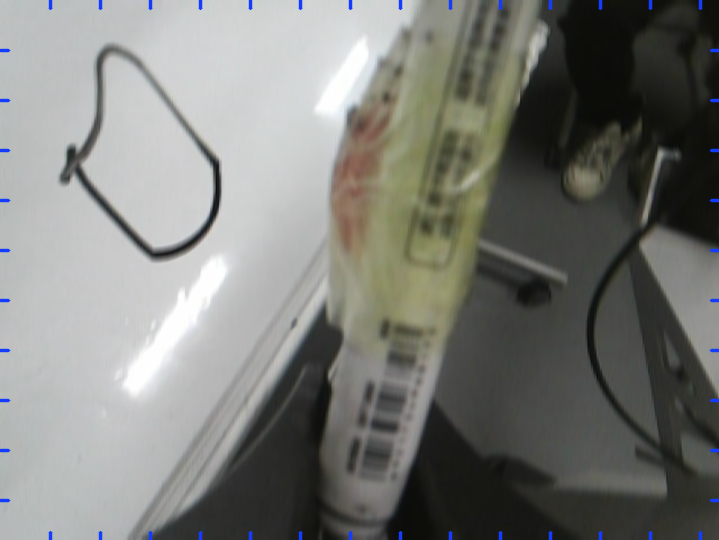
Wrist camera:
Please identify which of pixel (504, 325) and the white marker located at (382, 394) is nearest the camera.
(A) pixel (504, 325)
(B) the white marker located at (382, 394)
B

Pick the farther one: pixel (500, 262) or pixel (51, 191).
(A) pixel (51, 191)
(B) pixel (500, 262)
B

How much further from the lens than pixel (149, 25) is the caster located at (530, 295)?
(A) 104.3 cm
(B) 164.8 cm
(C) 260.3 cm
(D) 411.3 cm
A

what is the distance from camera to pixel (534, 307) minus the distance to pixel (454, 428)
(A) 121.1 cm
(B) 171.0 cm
A

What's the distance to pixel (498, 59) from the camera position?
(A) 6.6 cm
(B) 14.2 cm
A

